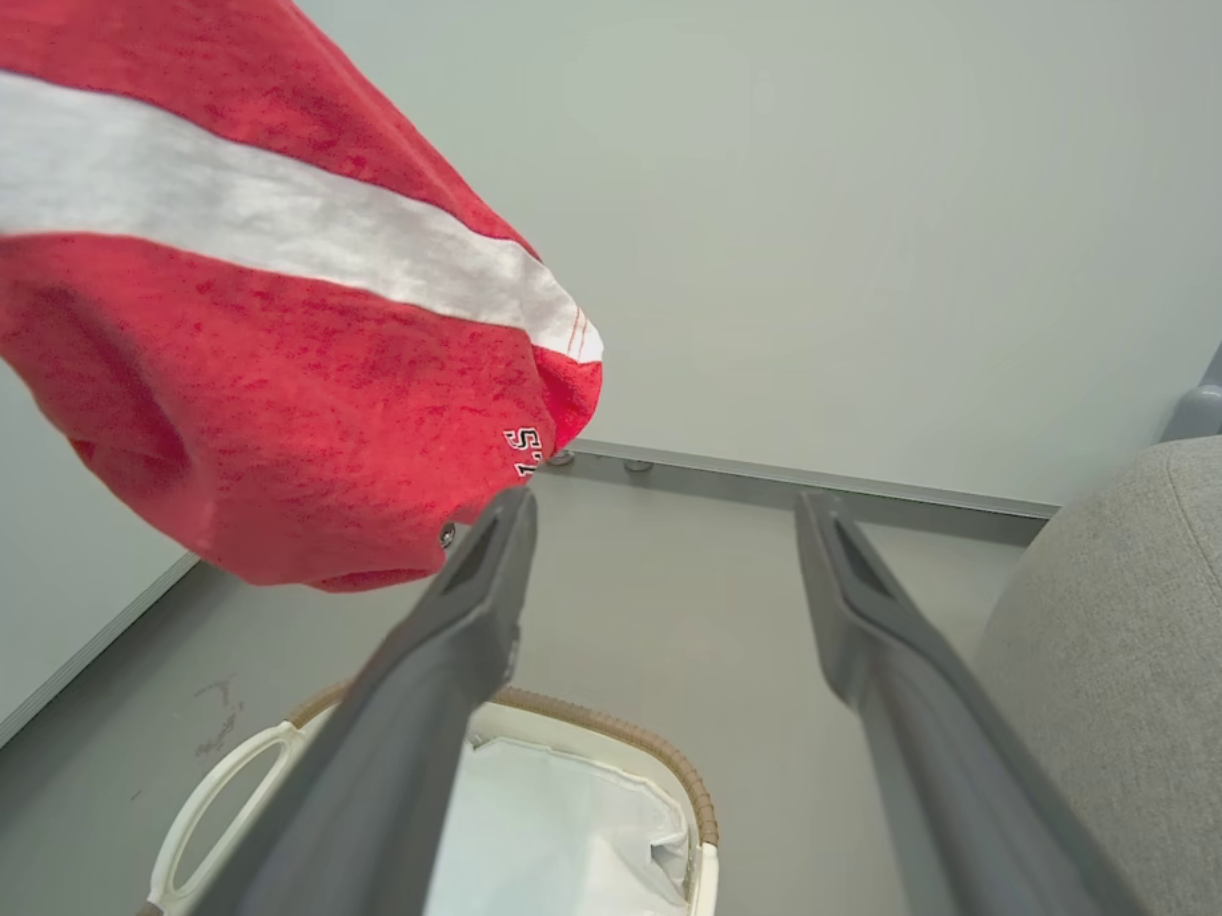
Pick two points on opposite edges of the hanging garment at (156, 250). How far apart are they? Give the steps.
Actual span ≈ 10.8 cm
Endpoints: (22, 380), (352, 62)
Apparent span = √((352 − 22)² + (380 − 62)²) = 458 px
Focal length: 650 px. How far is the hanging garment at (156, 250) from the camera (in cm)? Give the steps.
Distance = focal length × actual span / apparent span = 650 × 10.8 / 458 = 15.3 cm
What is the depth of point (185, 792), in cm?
53.5
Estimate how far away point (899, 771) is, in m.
0.068
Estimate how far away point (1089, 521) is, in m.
0.356
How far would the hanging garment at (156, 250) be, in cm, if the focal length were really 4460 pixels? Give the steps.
Distance = focal length × actual span / apparent span = 4460 × 10.8 / 458 = 105.2 cm
